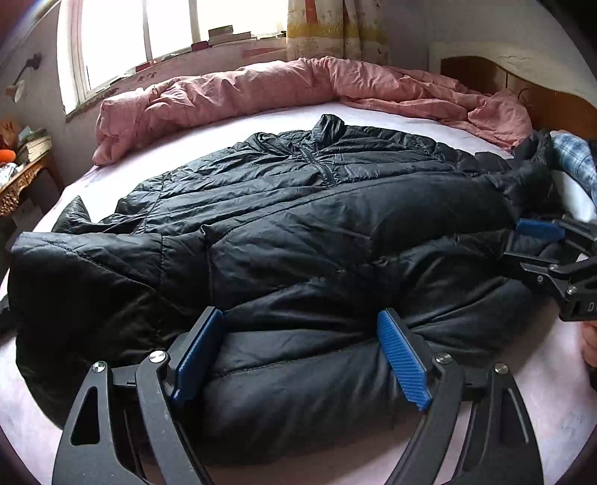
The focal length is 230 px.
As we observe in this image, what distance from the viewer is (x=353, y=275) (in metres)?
0.111

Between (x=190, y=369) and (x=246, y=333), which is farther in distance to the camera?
(x=246, y=333)

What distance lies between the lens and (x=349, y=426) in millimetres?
67

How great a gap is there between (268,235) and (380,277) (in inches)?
2.49

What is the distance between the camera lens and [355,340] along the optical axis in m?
0.099

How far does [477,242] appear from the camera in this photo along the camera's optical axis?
107 millimetres

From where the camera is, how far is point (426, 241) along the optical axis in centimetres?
11.3

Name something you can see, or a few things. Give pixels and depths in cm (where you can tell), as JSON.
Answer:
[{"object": "black puffer jacket", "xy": [298, 231], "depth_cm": 12.2}, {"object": "bed", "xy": [560, 402]}]

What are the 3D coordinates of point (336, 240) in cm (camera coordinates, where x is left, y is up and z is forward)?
(-2.1, 0.5, 11.7)

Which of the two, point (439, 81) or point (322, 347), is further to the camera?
point (439, 81)

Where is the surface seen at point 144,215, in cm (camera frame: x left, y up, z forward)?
(16.7, 3.8, 21.1)

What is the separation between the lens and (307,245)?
0.389 feet

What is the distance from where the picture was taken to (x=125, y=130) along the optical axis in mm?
512

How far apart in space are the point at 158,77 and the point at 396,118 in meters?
1.049

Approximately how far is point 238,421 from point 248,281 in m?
0.070

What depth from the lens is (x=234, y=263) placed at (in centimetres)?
12.3

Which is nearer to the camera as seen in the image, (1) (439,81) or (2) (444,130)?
(2) (444,130)

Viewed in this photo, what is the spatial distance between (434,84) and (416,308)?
34.97 inches
